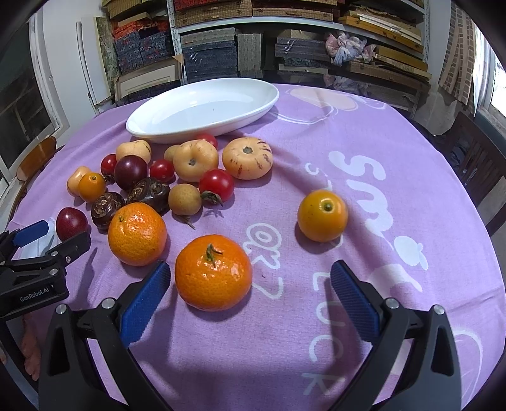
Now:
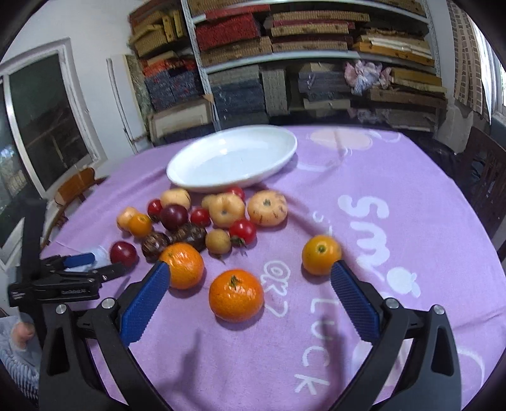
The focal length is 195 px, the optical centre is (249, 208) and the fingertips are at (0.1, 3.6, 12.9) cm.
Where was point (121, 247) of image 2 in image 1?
[68, 215]
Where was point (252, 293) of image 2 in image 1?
[239, 270]
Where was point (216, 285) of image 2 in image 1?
[184, 259]
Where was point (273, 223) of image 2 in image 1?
[255, 175]
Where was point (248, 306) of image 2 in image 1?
[234, 289]
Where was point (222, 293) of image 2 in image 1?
[194, 272]
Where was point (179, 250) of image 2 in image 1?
[133, 212]
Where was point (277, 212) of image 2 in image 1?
[261, 161]
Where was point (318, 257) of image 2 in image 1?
[323, 216]
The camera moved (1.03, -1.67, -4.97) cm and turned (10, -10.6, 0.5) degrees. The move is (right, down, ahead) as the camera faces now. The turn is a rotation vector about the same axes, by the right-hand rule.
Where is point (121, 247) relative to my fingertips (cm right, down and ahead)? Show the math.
In image 1: (68, 215)
Lens distortion: too large to triangulate
Estimated depth ~ 20.8 cm
Right of the camera ~ -16.5 cm
Down from the camera ~ 5.0 cm
Offset = (right, down, depth) - fingertips = (-16.5, 5.0, 20.8) - (0.1, 3.6, 12.9) = (-16.6, 1.4, 7.9) cm
Between the fingers? no
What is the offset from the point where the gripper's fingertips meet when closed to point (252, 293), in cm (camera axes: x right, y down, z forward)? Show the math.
In image 1: (239, 270)
Lens distortion: small
Without the rotation = (239, 270) rotated by (-10, 10.6, -0.5) degrees = (277, 311)
Parallax in x = 277 - 252 = 25 px
Pixels from centre = 277 - 249 = 28 px
Depth = (focal length * move right - pixels from centre * move ahead) / parallax = (195 * 1.03 - 28 * (-4.97)) / 25 = (200.85 - (-139.16)) / 25 = 340.01 / 25 = 13.6 cm
Right of the camera ~ 0.2 cm
Down from the camera ~ 6.4 cm
Offset = (right, down, depth) - fingertips = (0.2, 6.4, 13.6) - (0.1, 3.6, 12.9) = (0.1, 2.8, 0.7) cm
Between the fingers? no
